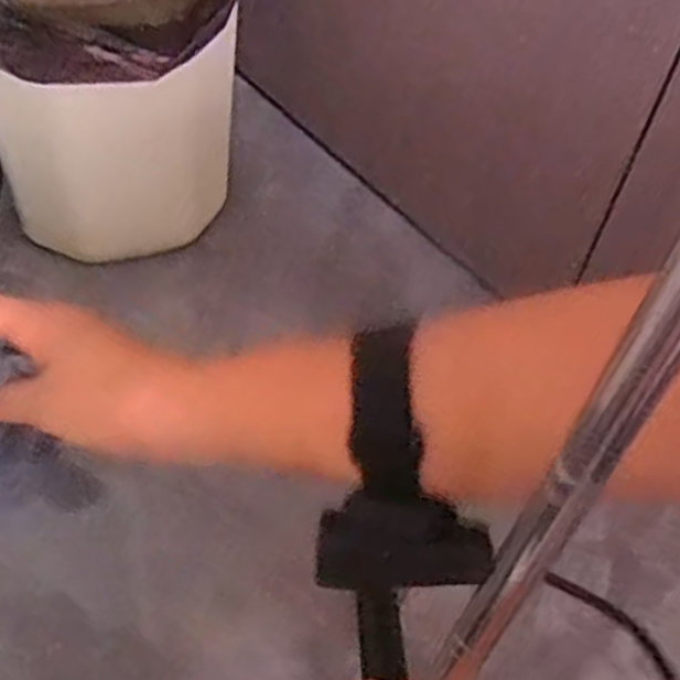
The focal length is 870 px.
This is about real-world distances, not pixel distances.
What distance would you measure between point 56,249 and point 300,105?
335 millimetres

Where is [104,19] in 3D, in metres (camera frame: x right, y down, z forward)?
(-0.163, -0.218, 0.604)

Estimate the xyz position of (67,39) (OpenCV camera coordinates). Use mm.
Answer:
(-190, -208, 607)

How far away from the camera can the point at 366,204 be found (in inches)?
35.67

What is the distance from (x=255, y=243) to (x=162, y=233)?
0.316 ft

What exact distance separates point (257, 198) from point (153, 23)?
0.285 m

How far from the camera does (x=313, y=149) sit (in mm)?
958

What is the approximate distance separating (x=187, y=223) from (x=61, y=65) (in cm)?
20.3

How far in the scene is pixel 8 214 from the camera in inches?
32.01

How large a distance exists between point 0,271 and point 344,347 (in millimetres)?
539

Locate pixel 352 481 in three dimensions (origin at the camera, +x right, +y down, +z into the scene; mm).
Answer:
(4, 58, 358)

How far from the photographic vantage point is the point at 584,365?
1.087 feet

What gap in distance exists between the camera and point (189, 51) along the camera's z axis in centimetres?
65.2

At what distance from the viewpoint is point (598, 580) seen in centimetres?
63.2

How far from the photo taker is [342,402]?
13.59 inches

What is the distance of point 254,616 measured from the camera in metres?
0.590

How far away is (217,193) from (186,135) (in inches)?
3.39

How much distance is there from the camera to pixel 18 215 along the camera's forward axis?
0.809 metres
